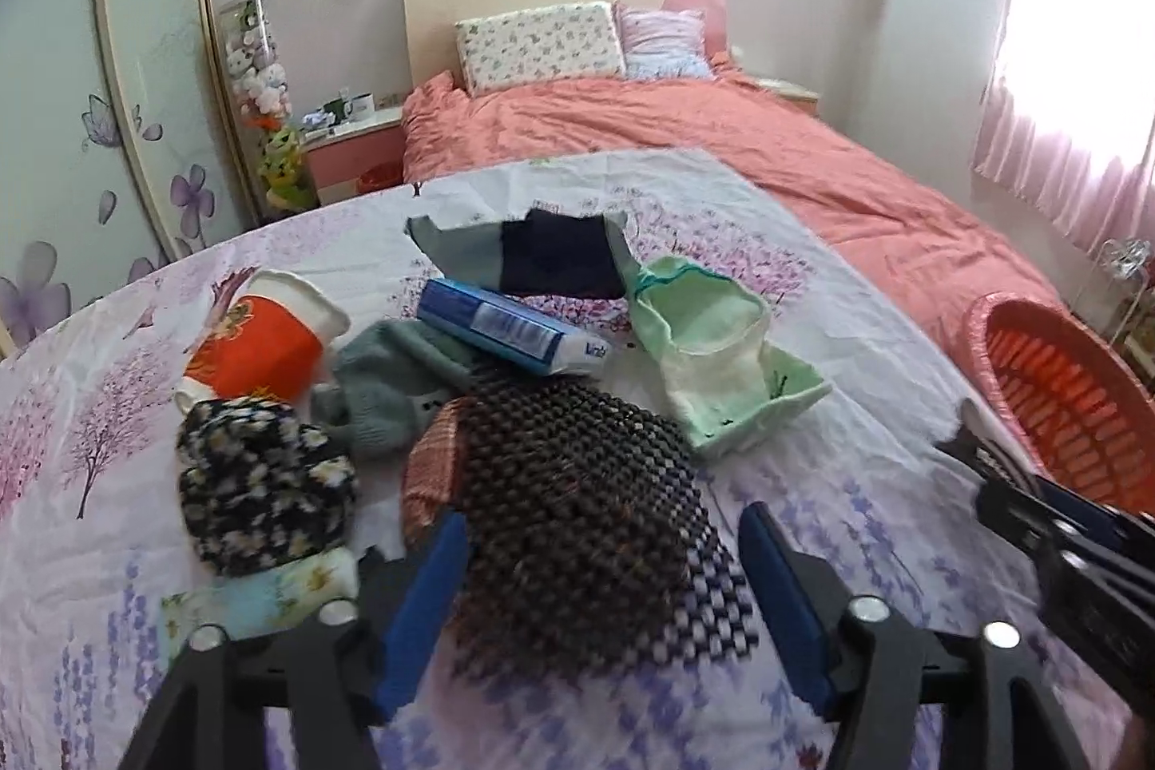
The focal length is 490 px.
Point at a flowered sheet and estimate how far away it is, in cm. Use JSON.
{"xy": [689, 753], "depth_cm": 11.3}
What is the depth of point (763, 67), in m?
2.082
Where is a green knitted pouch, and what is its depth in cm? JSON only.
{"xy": [713, 354], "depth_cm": 19.8}
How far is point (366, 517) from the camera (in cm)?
16.2
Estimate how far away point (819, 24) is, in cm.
193.9
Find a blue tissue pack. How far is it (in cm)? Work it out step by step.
Pixel: (513, 330)
Edges: (499, 358), (523, 303)
Size in pixels = sqrt((523 - 499)^2 + (358 - 303)^2) = 60 px
Physical size ≈ 2.1 cm
Depth = focal length * physical size / size in pixels = 490 * 2.1 / 60 = 17.1 cm
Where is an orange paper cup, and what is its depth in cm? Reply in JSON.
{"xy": [258, 346], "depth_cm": 17.5}
